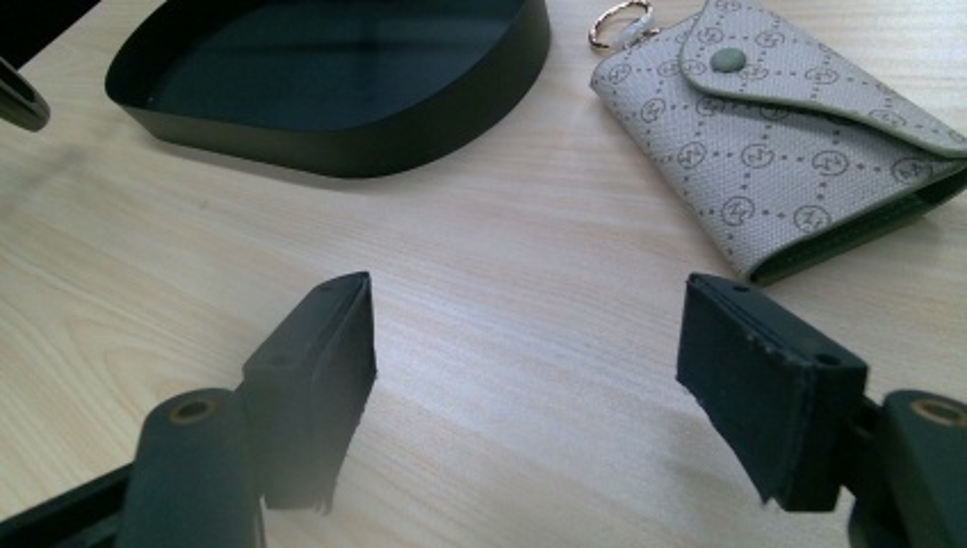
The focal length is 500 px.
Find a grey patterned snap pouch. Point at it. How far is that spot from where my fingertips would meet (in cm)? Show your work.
Where the fingertips would meet: at (522, 302), depth ≈ 11.2 cm
Grey patterned snap pouch: at (803, 160), depth ≈ 13.8 cm
Ahead = object depth - fingertip depth = 13.8 - 11.2 = 2.6 cm
Right of the fingertips ≈ 8.1 cm
Down from the fingertips ≈ -3.8 cm
Distance = √(ahead² + right² + down²) = √(2.6² + 8.1² + (-3.8)²) = 9.3 cm
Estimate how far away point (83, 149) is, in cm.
33.4
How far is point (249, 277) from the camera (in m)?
0.213
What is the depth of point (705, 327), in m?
0.088
